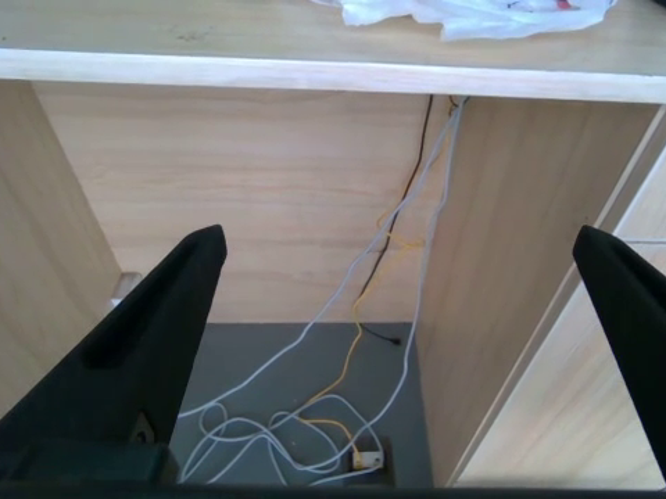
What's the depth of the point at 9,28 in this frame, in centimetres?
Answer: 31.5 centimetres
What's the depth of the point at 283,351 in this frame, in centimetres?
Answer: 122.2 centimetres
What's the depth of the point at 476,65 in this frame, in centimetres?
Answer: 29.5 centimetres
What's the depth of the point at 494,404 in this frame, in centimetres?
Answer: 65.5 centimetres
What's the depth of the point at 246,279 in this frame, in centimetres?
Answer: 117.3 centimetres
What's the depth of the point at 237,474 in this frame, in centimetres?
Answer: 105.4 centimetres
